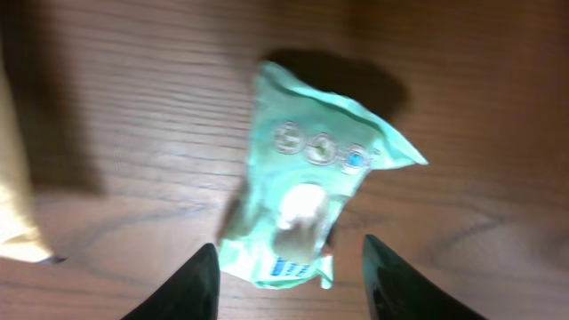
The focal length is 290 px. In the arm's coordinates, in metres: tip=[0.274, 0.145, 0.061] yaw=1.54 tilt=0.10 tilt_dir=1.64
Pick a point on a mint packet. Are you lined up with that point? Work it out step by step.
Mint packet: at (323, 141)
Spot straight below the gripper: (273, 198)
Gap right in the image ≈ 0.021 m
Gap up in the image ≈ 0.028 m
Image right, in the arm's axes = (cos(yaw), sin(yaw)) = (cos(1.54), sin(1.54)) = (0.031, 1.000)
Image up, in the arm's axes = (-sin(yaw), cos(yaw)) = (-1.000, 0.031)
Move = gap right × image right + gap up × image up = 0.021 × (0.031, 1.000) + 0.028 × (-1.000, 0.031) = (-0.027, 0.022) m
Goal = tip + move = (0.274, 0.145) + (-0.027, 0.022) = (0.247, 0.167) m
Distance to move = √((-0.027)² + 0.022²) = 0.035 m
Lined up (within 0.02 m)? 0.035 ≥ 0.02, so no
